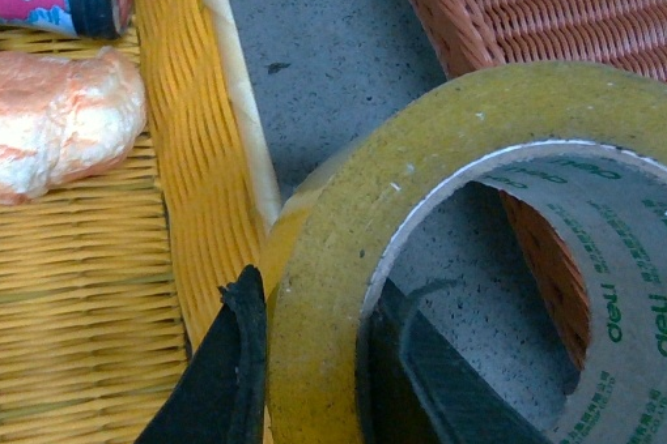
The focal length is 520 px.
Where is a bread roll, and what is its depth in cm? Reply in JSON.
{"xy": [5, 127], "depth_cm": 18.5}
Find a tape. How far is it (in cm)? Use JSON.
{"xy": [576, 137], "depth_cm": 8.6}
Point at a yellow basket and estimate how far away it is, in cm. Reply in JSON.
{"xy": [15, 336], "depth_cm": 20.8}
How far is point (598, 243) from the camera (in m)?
0.122
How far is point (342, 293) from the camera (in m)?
0.082
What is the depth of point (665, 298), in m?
0.111
